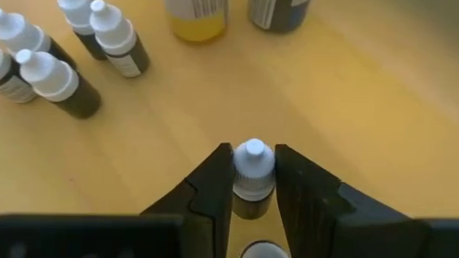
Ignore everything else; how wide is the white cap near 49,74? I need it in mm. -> The physical width of the white cap near 49,74 comes out to 15 mm.
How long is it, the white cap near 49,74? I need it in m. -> End to end, the white cap near 49,74 spans about 0.027 m.
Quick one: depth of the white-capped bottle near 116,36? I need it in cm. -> The white-capped bottle near 116,36 appears at a camera distance of 13.3 cm.
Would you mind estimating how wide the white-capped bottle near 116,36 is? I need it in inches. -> The white-capped bottle near 116,36 is approximately 0.7 in in width.
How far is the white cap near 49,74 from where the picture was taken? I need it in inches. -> The estimated depth of the white cap near 49,74 from the camera is 4.8 in.
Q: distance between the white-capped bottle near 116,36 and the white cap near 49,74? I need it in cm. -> Taking depth into account, the white-capped bottle near 116,36 and the white cap near 49,74 are 3.3 cm apart.
